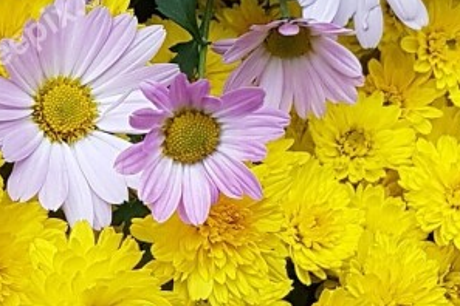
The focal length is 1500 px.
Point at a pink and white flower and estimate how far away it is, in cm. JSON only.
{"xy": [199, 147], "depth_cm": 33.5}
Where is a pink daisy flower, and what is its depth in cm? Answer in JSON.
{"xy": [70, 104], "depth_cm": 35.0}
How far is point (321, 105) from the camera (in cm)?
38.0
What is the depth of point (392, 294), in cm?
36.6
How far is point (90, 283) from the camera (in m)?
0.325
